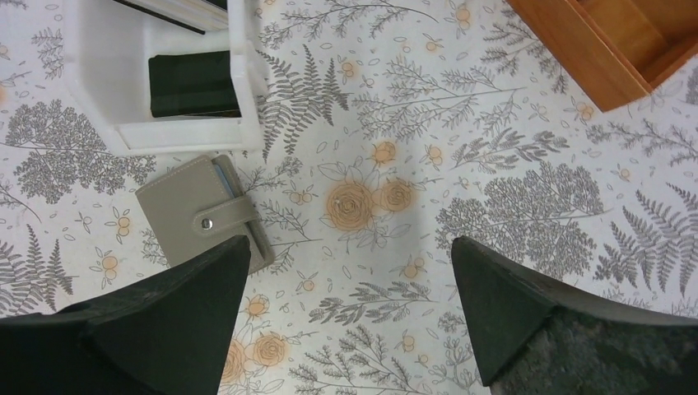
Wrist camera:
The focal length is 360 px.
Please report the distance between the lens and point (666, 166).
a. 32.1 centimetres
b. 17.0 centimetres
a
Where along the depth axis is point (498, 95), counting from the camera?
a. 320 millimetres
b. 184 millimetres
a
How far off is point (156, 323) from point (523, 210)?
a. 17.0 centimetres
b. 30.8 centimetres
b
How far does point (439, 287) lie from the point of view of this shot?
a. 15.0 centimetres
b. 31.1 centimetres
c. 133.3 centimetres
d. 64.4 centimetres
b
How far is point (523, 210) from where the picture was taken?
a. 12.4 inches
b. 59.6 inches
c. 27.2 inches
a
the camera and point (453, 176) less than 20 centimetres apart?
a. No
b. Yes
a
